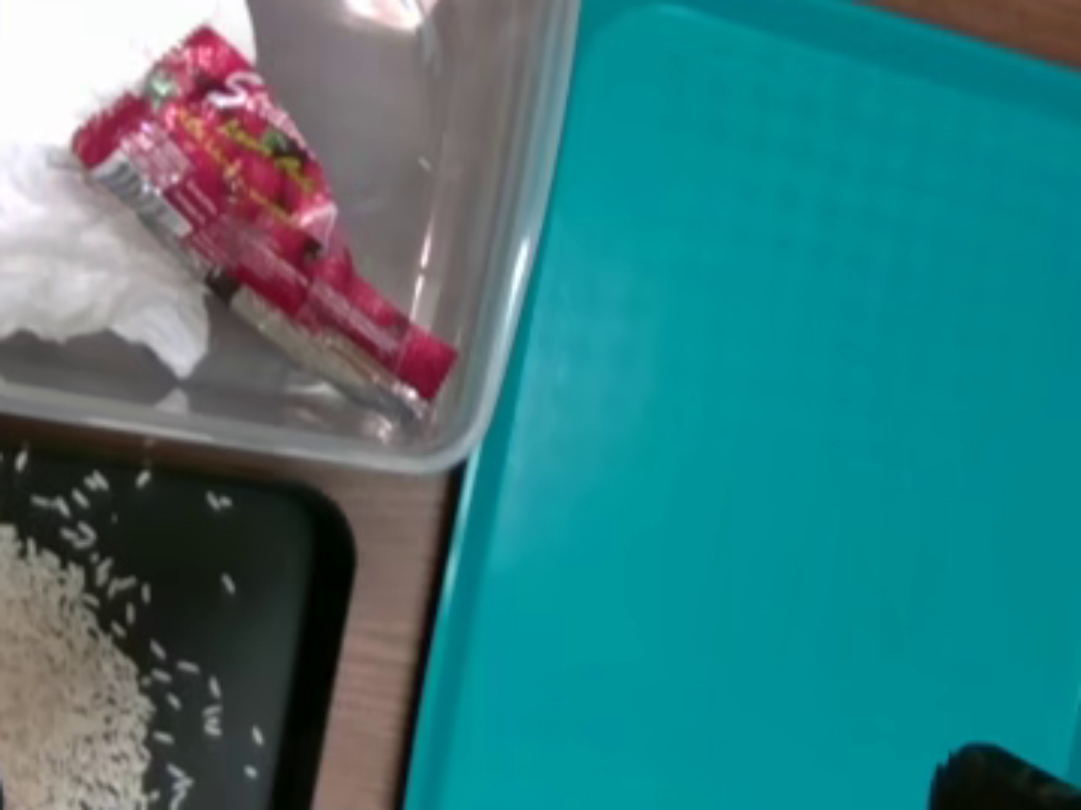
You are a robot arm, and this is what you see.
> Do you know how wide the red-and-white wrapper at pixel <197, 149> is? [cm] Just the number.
4.5
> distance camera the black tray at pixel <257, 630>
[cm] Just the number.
34.3
